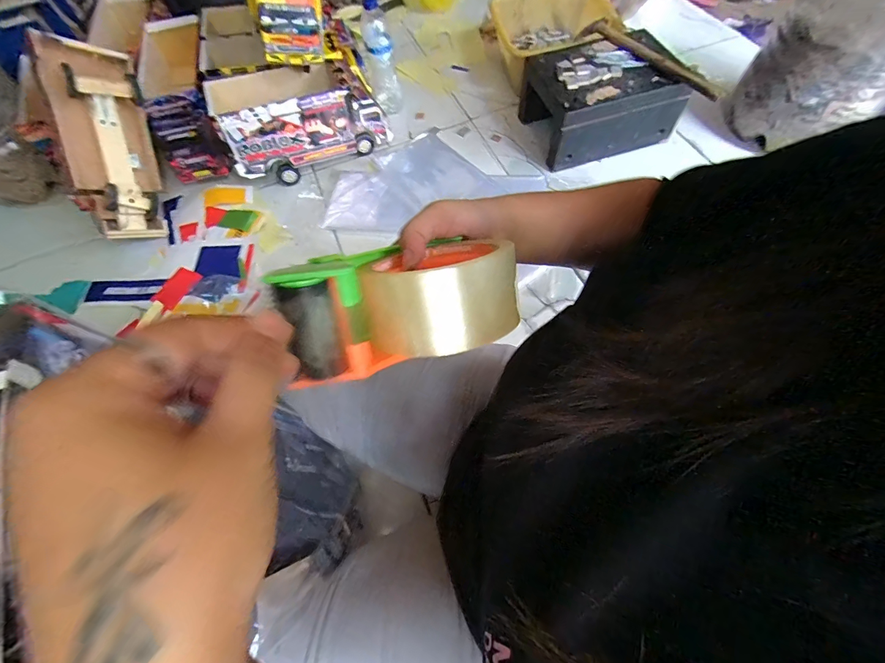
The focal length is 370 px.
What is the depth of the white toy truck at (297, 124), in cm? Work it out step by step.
Edge pixels: (218, 135), (381, 107)
Real size: about 35.5 cm
Apparent size = sqrt((381 - 218)^2 + (135 - 107)^2) = 165 px
Distance = focal length * real size / apparent size = 370 * 35.5 / 165 = 79.6 cm
